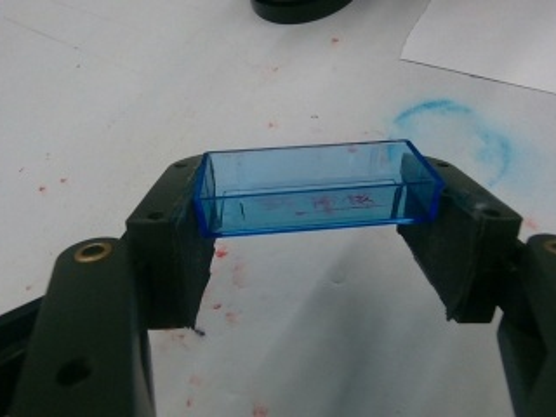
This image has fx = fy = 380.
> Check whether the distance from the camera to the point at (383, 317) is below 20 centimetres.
Yes.
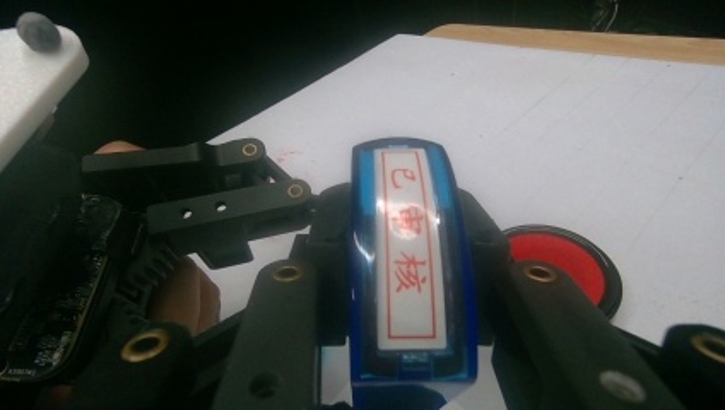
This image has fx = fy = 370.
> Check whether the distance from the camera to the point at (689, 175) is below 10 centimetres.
No.
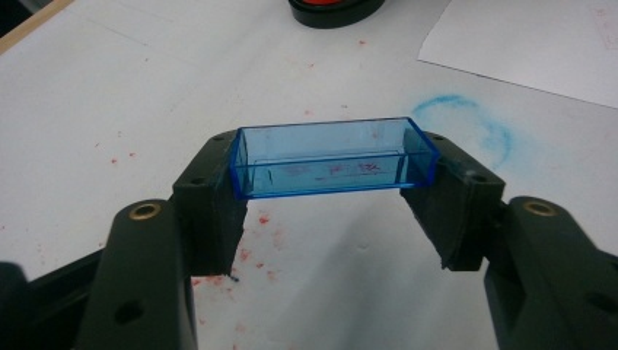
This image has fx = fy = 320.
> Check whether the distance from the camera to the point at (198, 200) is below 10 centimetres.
Yes.
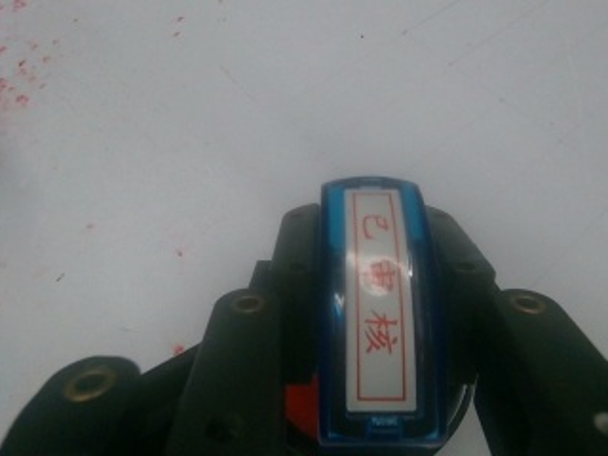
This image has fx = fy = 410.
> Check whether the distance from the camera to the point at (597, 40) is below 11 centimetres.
No.
